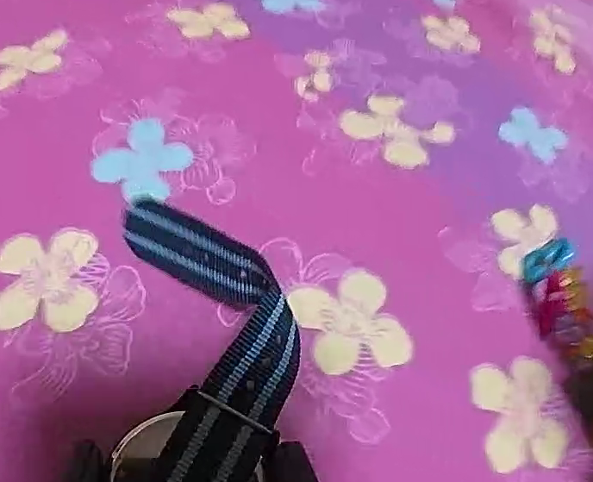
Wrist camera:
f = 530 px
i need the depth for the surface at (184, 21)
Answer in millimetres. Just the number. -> 250
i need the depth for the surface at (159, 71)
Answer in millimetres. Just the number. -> 222
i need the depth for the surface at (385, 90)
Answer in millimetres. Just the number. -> 240
